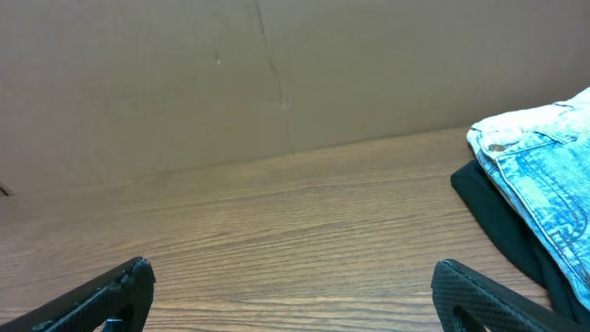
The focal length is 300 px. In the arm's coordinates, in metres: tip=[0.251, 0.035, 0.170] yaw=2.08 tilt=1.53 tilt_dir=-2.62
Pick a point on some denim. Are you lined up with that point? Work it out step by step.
Denim: pixel (529, 143)
Going straight down, the gripper lands: below the image
Offset right in the image: about 0.252 m
Offset up in the image: about 0.251 m
Image right, in the arm's axes = (cos(yaw), sin(yaw)) = (cos(2.08), sin(2.08)) = (-0.487, 0.873)
Image up, in the arm's axes = (-sin(yaw), cos(yaw)) = (-0.873, -0.487)
Move = offset right * image right + offset up * image up = 0.252 * (-0.487, 0.873) + 0.251 * (-0.873, -0.487) = (-0.342, 0.098) m
Goal = tip + move = (0.251, 0.035) + (-0.342, 0.098) = (-0.091, 0.133) m
Length of the move = sqrt((-0.342)^2 + 0.098^2) = 0.356 m
Lined up (within 0.02 m)? 0.356 >= 0.02, so no
